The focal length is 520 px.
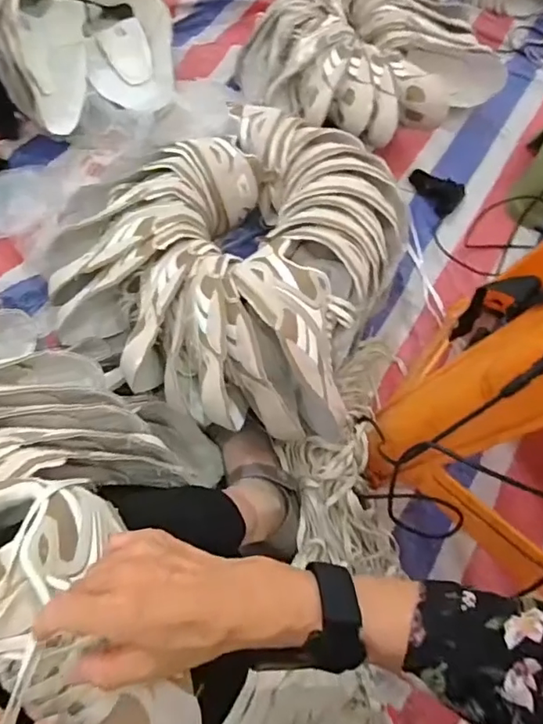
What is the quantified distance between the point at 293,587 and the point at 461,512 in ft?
1.29

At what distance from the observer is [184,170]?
76.7 centimetres

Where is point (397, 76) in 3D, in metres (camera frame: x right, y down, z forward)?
(0.227, -0.518, 0.896)

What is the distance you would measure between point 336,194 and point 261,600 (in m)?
0.59

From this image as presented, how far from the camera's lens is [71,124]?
88.8cm

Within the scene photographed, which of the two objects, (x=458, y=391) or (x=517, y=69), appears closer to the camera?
(x=458, y=391)

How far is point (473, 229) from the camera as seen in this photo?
2.987 ft

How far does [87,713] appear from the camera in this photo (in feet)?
1.22

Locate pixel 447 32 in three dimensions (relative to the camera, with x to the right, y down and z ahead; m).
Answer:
(0.343, -0.645, 0.963)

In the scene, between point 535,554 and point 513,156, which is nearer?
point 535,554

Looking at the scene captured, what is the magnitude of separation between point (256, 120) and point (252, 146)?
0.151 ft

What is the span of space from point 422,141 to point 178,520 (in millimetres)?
869

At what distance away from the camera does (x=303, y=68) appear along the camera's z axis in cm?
93.2

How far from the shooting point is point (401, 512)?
0.79 meters

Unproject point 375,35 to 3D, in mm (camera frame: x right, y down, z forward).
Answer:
(208, -656, 981)

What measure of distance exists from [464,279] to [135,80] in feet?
2.31

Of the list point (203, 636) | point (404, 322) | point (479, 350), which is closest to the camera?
point (203, 636)

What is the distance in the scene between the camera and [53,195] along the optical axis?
0.84m

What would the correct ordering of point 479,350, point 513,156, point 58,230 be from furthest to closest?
point 513,156 → point 58,230 → point 479,350

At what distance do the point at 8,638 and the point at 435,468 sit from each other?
18.56 inches

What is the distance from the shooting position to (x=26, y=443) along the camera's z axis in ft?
1.61

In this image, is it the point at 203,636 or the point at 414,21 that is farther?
the point at 414,21

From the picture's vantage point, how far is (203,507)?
24.44 inches
